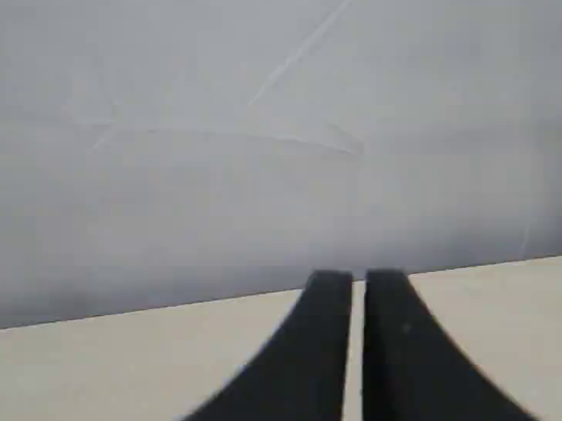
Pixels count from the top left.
Find the distance between the point at 211,177 and the white backdrop at 237,100.
Answer:
84 mm.
How far does the camera sit from the point at 67,110?
Answer:
684 mm.
need distance the point at 389,229 to the point at 161,47
Answer:
290 mm.
I want to know how far the point at 287,358 is from the point at 431,355.
Answer:
18 mm.
What's the camera's distance to the white backdrop at 237,100?
Answer:
672 mm.
Which one is more in the foreground, the point at 161,47 or the point at 431,355?
Answer:
The point at 431,355.
